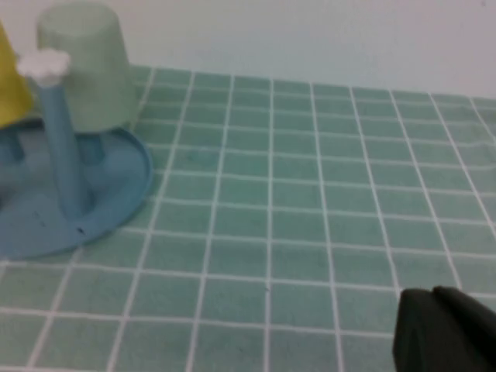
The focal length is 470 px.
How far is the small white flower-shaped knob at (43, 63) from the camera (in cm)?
27.9
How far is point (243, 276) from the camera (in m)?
0.323
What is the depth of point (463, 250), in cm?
36.0
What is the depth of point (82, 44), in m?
0.303
